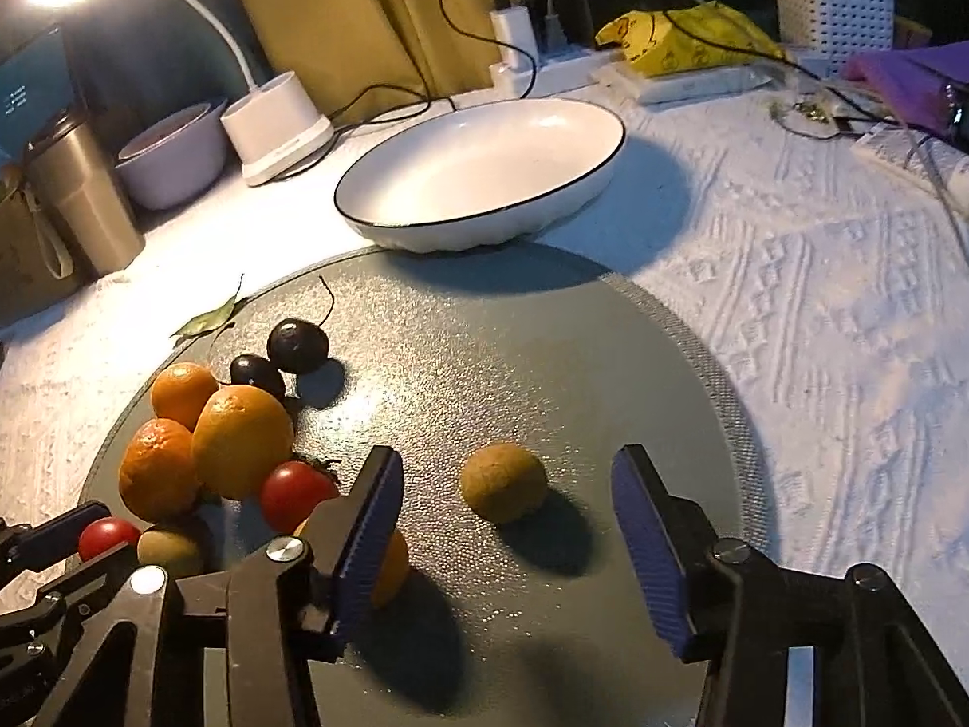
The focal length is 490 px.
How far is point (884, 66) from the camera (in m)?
0.265
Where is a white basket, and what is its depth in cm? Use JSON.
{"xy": [833, 1], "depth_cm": 28.2}
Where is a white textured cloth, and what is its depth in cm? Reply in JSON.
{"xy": [872, 364], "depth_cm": 15.3}
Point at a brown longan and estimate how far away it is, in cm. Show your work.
Location: (503, 481)
Edges: (463, 499), (544, 465)
Size in pixels = √((544 - 463)² + (499 - 465)²) = 88 px
Real size ≈ 2.6 cm
Distance = focal length · real size / size in pixels = 490 · 2.6 / 88 = 14.5 cm
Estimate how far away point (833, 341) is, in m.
0.166
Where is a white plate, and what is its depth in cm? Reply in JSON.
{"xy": [490, 180], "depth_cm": 29.9}
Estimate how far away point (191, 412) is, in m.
0.186
